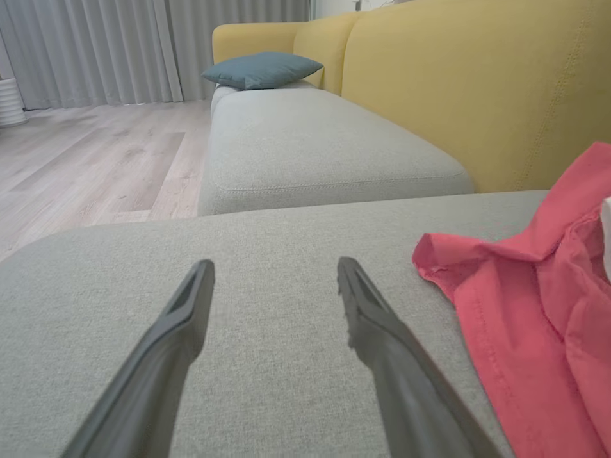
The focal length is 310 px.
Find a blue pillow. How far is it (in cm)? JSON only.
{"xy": [262, 69], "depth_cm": 150.6}
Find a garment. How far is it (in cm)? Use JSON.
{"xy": [555, 329], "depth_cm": 20.7}
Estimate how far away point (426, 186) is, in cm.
60.3
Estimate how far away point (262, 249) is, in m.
0.326
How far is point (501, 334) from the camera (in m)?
0.205
